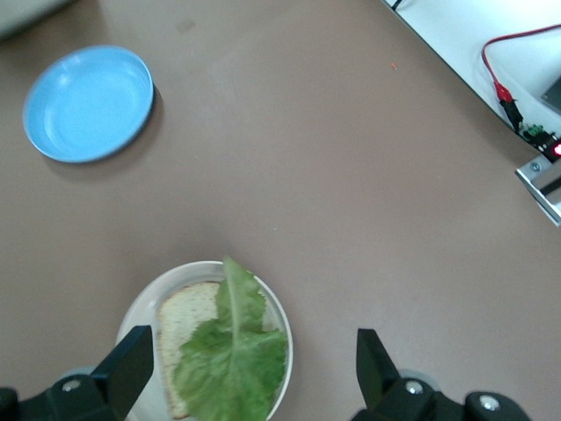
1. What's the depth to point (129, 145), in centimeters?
51.4
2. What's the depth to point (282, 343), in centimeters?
38.3
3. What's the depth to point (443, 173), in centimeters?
44.7
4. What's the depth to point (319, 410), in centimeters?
37.5
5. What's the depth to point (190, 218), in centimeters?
46.4
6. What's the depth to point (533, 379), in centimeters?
36.2
